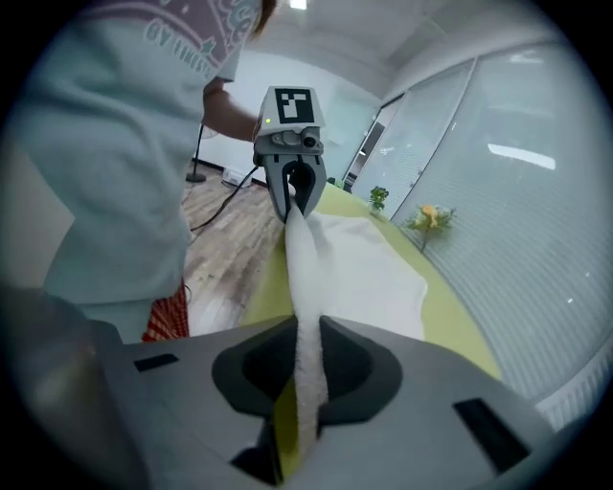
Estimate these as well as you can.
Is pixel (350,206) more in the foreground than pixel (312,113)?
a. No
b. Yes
a. No
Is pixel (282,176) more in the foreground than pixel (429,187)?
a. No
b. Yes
b. Yes
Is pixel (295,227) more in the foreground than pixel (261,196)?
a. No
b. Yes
b. Yes
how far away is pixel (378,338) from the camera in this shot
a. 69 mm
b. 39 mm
a. 69 mm
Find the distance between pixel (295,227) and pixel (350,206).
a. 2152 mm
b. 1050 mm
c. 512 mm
c. 512 mm
